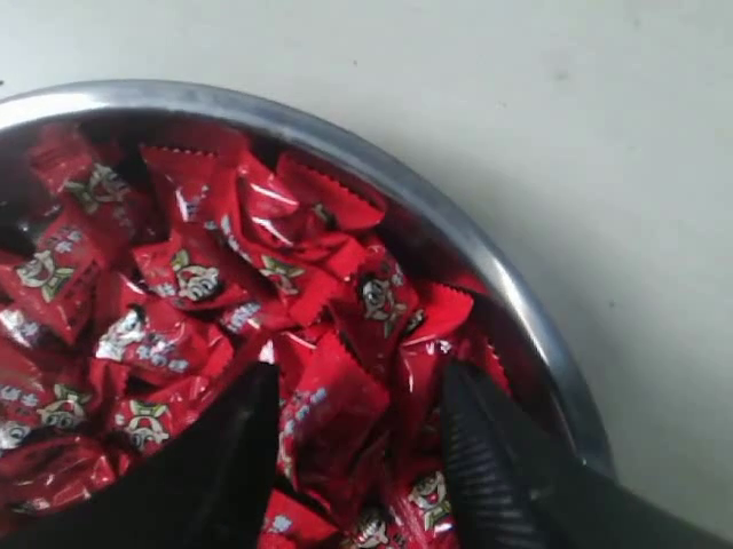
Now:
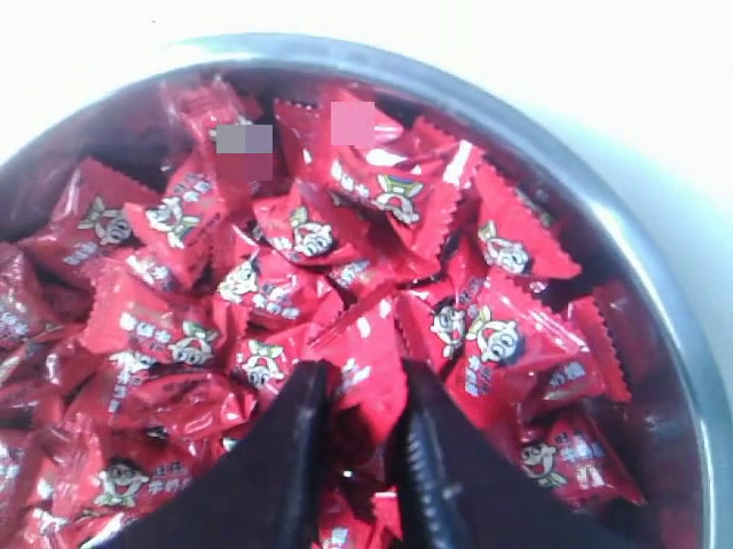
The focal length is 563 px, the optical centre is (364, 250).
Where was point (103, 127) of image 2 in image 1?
out of view
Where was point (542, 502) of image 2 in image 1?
on the gripper
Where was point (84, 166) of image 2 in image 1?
out of view
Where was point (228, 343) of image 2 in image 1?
[104, 405]
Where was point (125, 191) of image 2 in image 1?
out of view
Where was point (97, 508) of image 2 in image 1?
out of view
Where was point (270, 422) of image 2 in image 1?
on the gripper
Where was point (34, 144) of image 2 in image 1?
out of view
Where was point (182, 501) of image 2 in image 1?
on the gripper
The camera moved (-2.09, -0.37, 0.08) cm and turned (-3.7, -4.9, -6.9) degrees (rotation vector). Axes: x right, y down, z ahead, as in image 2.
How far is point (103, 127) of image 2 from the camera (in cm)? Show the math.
In image 1: out of view, so can't triangulate
Depth ≈ 15.5 cm
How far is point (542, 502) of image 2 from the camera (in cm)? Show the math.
In image 1: it moves with the camera, so can't triangulate
Depth ≈ 6.9 cm
